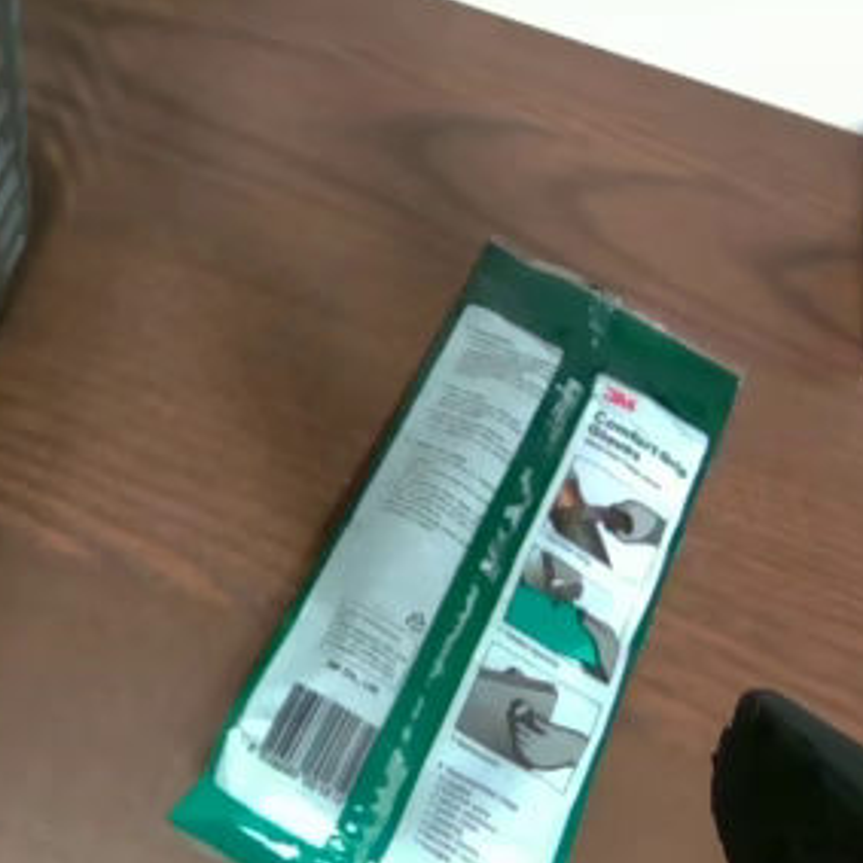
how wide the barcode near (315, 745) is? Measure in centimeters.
~3.6 centimeters
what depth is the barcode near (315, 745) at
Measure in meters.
~0.363 meters
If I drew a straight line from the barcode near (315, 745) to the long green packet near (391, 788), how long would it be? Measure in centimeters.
~3.2 centimeters
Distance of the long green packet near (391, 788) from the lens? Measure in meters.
~0.361 meters
